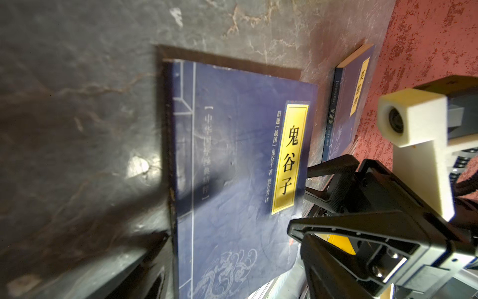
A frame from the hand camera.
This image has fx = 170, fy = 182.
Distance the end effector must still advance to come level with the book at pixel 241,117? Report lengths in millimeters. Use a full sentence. Ignoring sideways offset, the book at pixel 241,117 is ahead of the fingertips along the gripper's pointing direction by 33 millimeters.
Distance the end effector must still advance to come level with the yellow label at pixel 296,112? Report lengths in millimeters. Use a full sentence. Ignoring sideways offset, the yellow label at pixel 296,112 is ahead of the fingertips along the gripper's pointing direction by 69 millimeters.
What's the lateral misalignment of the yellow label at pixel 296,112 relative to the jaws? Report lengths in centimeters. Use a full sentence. To line the gripper up with the yellow label at pixel 296,112, it needs to move 4.9 centimeters right.
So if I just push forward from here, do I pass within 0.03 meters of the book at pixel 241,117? No
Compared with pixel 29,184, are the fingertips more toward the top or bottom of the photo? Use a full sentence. The fingertips are nearer the bottom of the photo than pixel 29,184.
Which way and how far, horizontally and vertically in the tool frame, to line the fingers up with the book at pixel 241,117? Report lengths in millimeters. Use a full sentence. To line the gripper up with the book at pixel 241,117 in its own frame, it should move 4 millimeters right and 59 millimeters up.
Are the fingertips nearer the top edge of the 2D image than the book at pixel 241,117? No.
